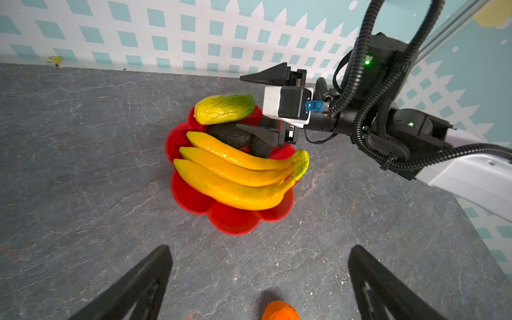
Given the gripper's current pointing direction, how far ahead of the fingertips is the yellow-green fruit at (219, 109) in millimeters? 265 millimeters.
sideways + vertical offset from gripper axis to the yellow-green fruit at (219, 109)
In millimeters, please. 67 millimeters to the left, then 11 millimeters up.
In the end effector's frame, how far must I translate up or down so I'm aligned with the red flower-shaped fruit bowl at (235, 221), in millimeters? 134 millimeters down.
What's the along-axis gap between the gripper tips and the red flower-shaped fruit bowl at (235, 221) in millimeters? 154 millimeters.
